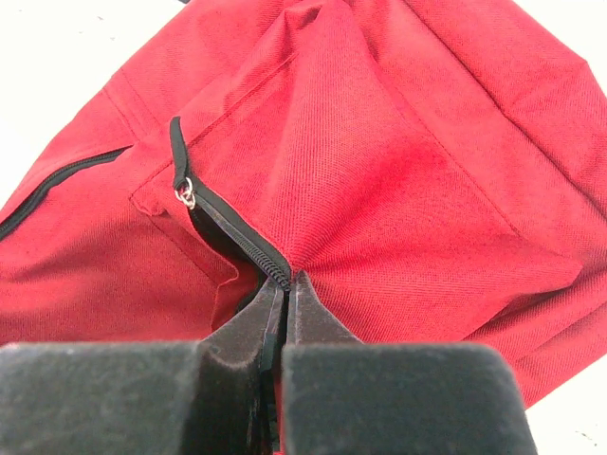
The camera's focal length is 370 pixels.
(1) How far does the camera sit from the point at (169, 247)?
(A) 2.9 inches (B) 5.1 inches (C) 8.9 inches (D) 15.5 inches
Solution: C
(2) Tell me the distance between the point at (1, 248) and the point at (417, 249).
(A) 55.1 inches (B) 17.6 inches (C) 31.2 inches (D) 10.0 inches
Solution: D
(3) Estimate the distance that separates the point at (269, 15) and the point at (169, 247).
(A) 10.5 inches (B) 30.1 inches (C) 6.2 inches (D) 17.8 inches
Solution: C
(4) Which sits further from the lens, the point at (16, 257) or the point at (308, 265)?
(A) the point at (16, 257) (B) the point at (308, 265)
Solution: A
(5) i need the depth for the point at (1, 248)
(A) 9.1 inches (B) 4.4 inches
Solution: A
